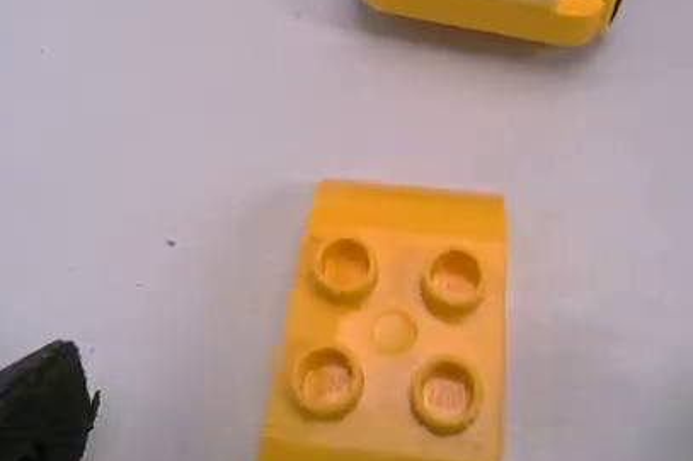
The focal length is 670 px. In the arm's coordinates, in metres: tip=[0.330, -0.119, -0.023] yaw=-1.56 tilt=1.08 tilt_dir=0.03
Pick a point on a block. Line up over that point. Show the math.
Block: pixel (395, 341)
Going straight down, the gripper lands at: (413, 375)
Offset right in the picture ≈ -0.002 m
Offset up in the picture ≈ 0.003 m
Picture right, in the arm's axes = (cos(yaw), sin(yaw)) = (cos(-1.56), sin(-1.56)) = (0.011, -1.000)
Picture up, in the arm's axes = (-sin(yaw), cos(yaw)) = (1.000, 0.011)
Move = offset right × picture right + offset up × picture up = -0.002 × (0.011, -1.000) + 0.003 × (1.000, 0.011) = (0.003, 0.002) m
Target = tip + move = (0.330, -0.119) + (0.003, 0.002) = (0.333, -0.117) m
Distance to move = √(0.003² + 0.002²) = 0.004 m
Lined up before moving (within 0.02 m)? 0.004 < 0.02, so yes
